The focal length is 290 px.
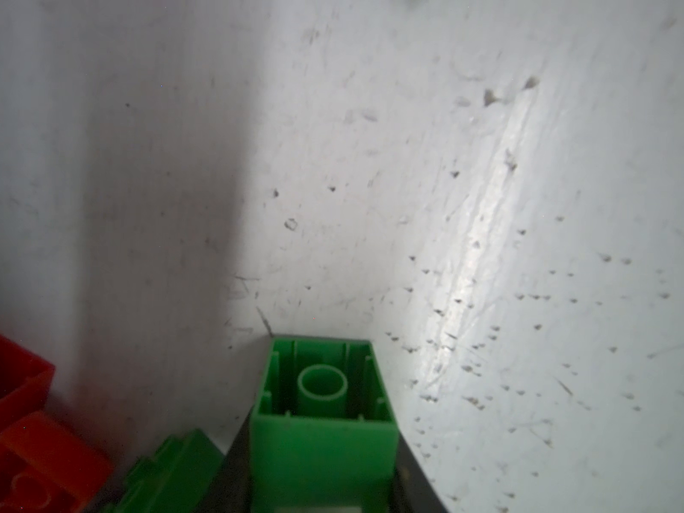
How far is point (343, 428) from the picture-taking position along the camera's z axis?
2.50 inches

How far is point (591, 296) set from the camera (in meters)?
0.09

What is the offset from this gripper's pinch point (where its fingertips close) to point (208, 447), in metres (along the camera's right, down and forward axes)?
(-0.038, 0.014, 0.004)

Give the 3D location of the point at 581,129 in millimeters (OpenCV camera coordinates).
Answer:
(59, -30, 77)

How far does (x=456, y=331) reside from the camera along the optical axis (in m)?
0.09

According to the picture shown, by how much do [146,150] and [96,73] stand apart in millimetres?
23

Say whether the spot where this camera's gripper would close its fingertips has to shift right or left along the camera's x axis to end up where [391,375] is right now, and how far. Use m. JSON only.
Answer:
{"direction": "right", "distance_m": 0.025}

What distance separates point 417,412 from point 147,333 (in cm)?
9.4

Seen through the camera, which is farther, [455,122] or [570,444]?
[570,444]

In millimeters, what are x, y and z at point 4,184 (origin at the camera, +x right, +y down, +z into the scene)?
(-107, -21, 81)

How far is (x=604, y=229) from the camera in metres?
0.08

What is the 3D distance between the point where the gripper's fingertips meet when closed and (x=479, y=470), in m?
0.06

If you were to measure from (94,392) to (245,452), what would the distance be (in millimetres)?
73

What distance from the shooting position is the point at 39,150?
0.258ft

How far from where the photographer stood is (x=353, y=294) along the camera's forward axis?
89 millimetres

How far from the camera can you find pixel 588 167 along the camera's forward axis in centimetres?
7.9

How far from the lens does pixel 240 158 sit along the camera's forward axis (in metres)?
0.08

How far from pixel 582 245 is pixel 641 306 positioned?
2.5cm

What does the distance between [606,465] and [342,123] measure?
13.0 cm

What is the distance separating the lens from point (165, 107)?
0.249 feet

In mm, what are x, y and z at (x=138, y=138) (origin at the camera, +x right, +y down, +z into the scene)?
(-59, -32, 78)

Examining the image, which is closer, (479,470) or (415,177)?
(415,177)

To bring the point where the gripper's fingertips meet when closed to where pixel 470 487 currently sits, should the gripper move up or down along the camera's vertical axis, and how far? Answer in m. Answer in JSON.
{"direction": "down", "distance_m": 0.025}

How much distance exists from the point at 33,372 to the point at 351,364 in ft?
0.37

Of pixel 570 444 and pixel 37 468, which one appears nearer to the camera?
pixel 37 468
